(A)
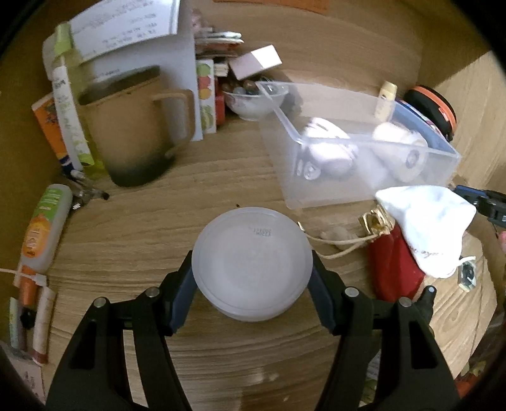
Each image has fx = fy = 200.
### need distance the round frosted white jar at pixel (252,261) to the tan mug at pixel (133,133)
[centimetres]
14.9 centimetres.

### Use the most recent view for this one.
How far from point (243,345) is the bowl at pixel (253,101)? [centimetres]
27.3 centimetres.

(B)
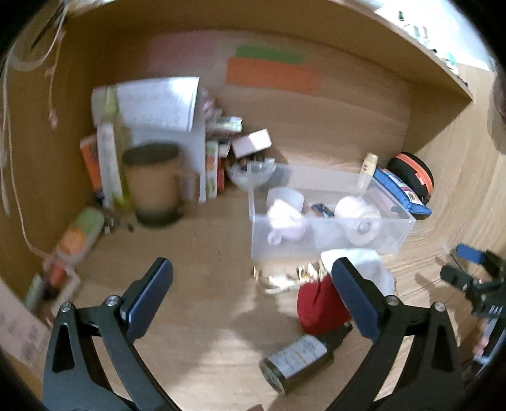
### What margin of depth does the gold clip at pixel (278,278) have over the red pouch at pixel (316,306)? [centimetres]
4.8 centimetres.

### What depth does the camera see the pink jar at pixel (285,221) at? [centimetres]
21.0 centimetres.

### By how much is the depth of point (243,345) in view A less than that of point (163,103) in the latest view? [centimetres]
12.0 centimetres.

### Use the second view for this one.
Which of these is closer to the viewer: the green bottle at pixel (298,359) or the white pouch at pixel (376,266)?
The green bottle.

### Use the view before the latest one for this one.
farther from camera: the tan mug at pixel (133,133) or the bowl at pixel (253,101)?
The bowl.

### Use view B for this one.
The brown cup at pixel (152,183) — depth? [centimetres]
23.4 centimetres.

